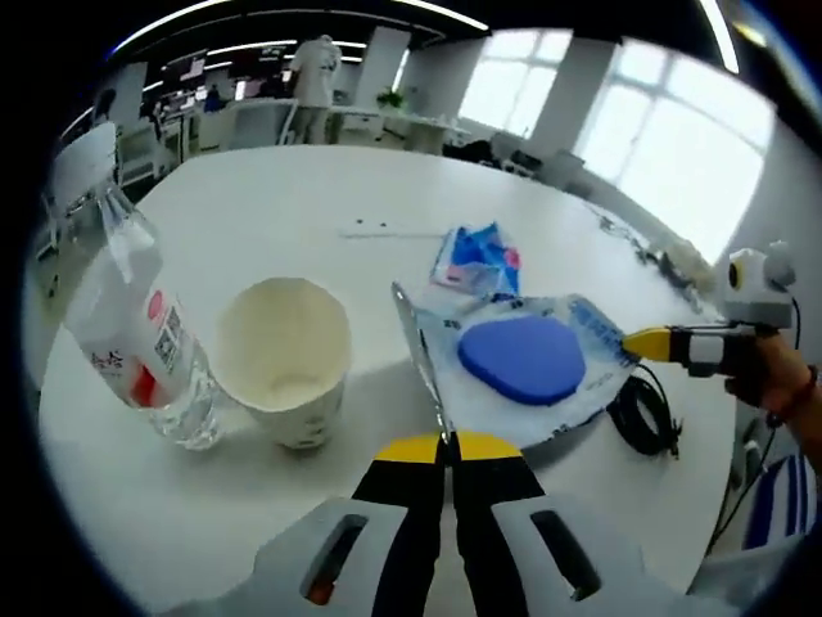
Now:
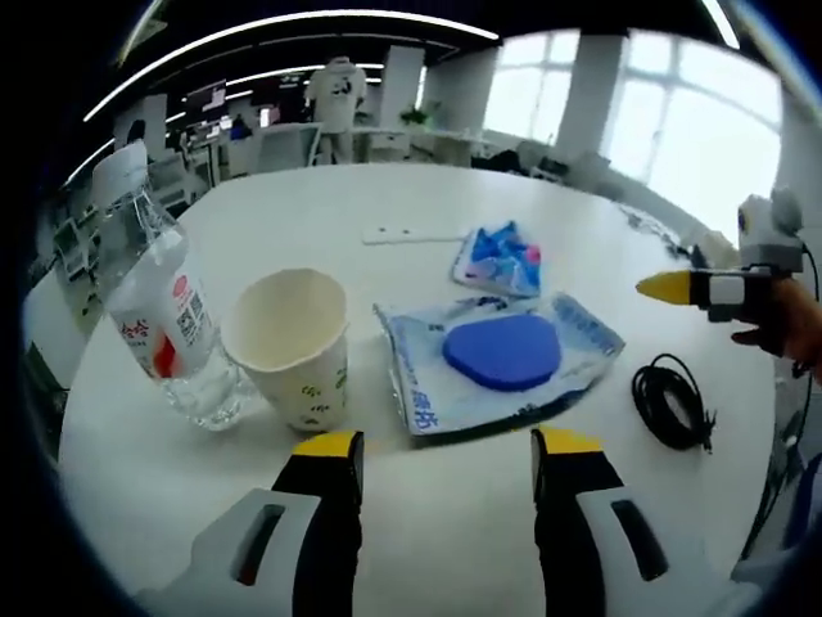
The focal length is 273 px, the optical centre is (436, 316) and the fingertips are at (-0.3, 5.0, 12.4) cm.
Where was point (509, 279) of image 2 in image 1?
[493, 285]
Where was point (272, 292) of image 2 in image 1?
[261, 304]
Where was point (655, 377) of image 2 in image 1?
[628, 385]
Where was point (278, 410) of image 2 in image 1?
[266, 428]
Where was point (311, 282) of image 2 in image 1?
[304, 293]
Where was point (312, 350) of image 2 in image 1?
[313, 376]
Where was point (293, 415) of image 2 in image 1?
[287, 436]
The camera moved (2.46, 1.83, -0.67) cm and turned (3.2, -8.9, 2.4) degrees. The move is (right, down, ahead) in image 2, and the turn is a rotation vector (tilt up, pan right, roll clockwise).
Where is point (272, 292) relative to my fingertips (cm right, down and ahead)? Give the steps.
In image 1: (261, 304)
Lens distortion: significant, but it mostly cancels in the depth
With the camera's turn undone = (261, 304) rotated by (-3.2, 8.9, -2.4) degrees = (316, 326)
Disparity in x = 316 - 272 = 44 px
Pixels from centre = 316 - 436 = -120 px
Depth = (focal length * move right - pixels from centre * move ahead) / disparity = (273 * 2.46 - (-120) * (-0.67)) / 44 = (671.58 - 80.4) / 44 = 591.18 / 44 = 13.4 cm
Right of the camera ~ -9.3 cm
Down from the camera ~ -1.4 cm
Offset = (right, down, depth) - fingertips = (-9.3, -1.4, 13.4) - (-0.3, 5.0, 12.4) = (-9.0, -6.4, 1.0) cm
Would the fingertips close on that exact spot? no
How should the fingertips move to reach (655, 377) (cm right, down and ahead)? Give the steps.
In image 1: (628, 385)
Lens distortion: too large to triangulate
Estimated depth ~ 21.0 cm
Right of the camera ~ 22.6 cm
Down from the camera ~ 6.3 cm
Offset = (right, down, depth) - fingertips = (22.6, 6.3, 21.0) - (-0.3, 5.0, 12.4) = (22.9, 1.3, 8.6) cm
Would the fingertips close on that exact spot? no
